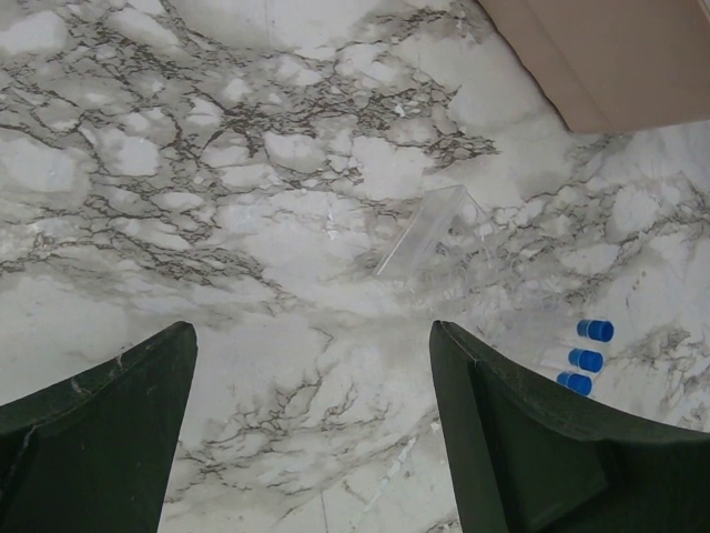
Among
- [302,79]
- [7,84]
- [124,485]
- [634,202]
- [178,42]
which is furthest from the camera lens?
[634,202]

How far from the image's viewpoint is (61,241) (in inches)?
9.21

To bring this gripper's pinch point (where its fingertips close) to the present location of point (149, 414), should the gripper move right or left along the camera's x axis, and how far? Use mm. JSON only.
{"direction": "left", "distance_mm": 34}

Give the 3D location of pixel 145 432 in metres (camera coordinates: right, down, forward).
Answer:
(-0.047, 0.037, 0.105)

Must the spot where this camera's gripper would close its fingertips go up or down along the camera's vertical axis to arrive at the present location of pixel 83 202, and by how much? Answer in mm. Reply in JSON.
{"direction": "up", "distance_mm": 53}

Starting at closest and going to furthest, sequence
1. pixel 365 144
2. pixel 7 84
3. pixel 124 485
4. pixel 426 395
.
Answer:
pixel 124 485 → pixel 7 84 → pixel 365 144 → pixel 426 395

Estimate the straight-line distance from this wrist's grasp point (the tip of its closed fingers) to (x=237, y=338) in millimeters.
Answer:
142

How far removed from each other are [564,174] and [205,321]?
31.2 centimetres

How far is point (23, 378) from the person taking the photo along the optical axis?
0.743 feet

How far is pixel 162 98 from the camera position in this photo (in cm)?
25.6

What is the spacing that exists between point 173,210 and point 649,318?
439 millimetres

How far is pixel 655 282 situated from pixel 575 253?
11.8 centimetres

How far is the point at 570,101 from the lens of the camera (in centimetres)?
36.8

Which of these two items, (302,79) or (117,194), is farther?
(302,79)

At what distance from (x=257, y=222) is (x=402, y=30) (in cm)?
16.8

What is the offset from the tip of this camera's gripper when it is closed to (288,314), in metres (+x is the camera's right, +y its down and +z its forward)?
(-0.028, 0.009, 0.143)

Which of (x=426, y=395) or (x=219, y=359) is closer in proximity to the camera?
(x=219, y=359)

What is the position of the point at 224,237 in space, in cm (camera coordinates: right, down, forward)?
(-7.5, -1.7, 27.3)

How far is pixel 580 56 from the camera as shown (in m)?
0.329

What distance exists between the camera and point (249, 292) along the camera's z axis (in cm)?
28.0

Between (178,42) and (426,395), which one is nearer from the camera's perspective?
(178,42)

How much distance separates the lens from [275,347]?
0.945 ft

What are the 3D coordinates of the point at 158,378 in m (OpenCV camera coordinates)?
(-0.047, 0.027, 0.112)

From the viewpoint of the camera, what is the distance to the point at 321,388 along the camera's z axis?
302 millimetres

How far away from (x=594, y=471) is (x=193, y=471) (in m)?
0.255

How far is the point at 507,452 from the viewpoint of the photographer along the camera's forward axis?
0.088 m

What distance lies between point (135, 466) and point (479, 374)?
76mm
